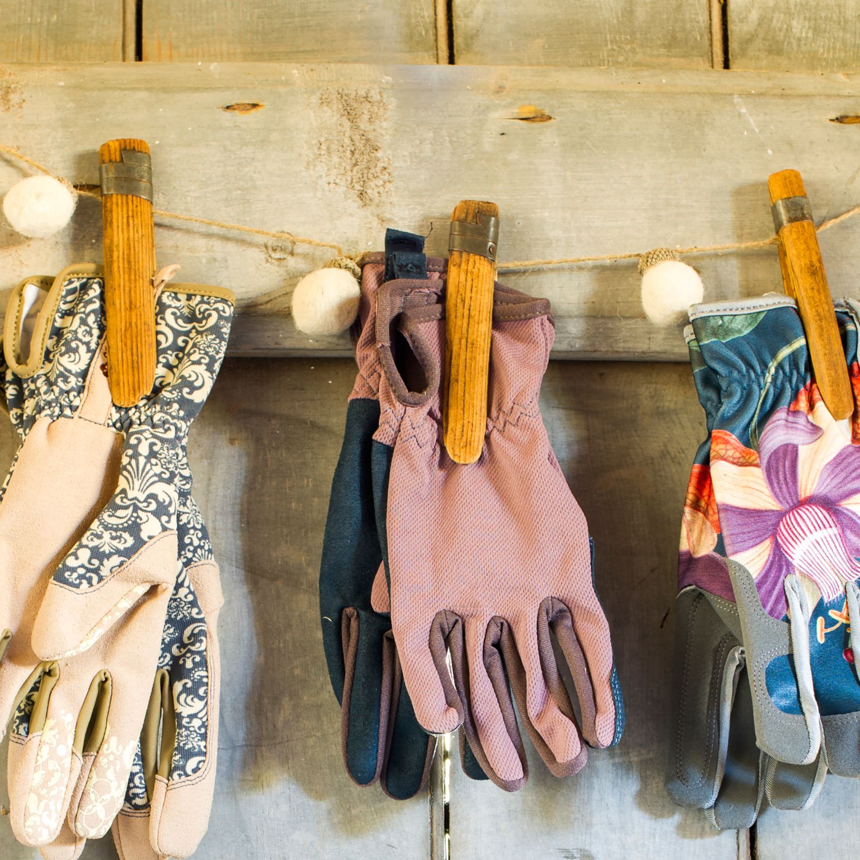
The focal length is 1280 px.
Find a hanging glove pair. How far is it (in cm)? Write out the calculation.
Position in the image: (466, 546)
Opposite edges: (414, 241), (505, 787)
Apparent span = √((505 − 414)² + (787 − 241)²) = 554 px
True span ≈ 23.4 cm
Depth = focal length × true span ÷ apparent span = 1280 × 23.4 ÷ 554 = 54.1 cm
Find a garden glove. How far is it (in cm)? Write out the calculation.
Position in the image: (363, 587)
Opposite edges: (389, 230), (389, 794)
Apparent span = 794 − 230 = 564 px
True span ≈ 24.5 cm
Depth = focal length × true span ÷ apparent span = 1280 × 24.5 ÷ 564 = 55.6 cm
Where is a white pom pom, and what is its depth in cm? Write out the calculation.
Position in the image: (327, 298)
Opposite edges: (304, 331), (352, 262)
Apparent span = √((352 − 304)² + (331 − 262)²) = 84 px
True span ≈ 3.7 cm
Depth = focal length × true span ÷ apparent span = 1280 × 3.7 ÷ 84 = 56.4 cm
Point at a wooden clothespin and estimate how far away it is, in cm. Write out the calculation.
Position in the image: (127, 266)
Opposite edges: (125, 137), (132, 403)
Apparent span = √((132 − 125)² + (403 − 137)²) = 266 px
True span ≈ 11.6 cm
Depth = focal length × true span ÷ apparent span = 1280 × 11.6 ÷ 266 = 55.8 cm
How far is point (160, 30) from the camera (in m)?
0.631
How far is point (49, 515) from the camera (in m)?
0.531
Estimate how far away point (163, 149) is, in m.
0.594
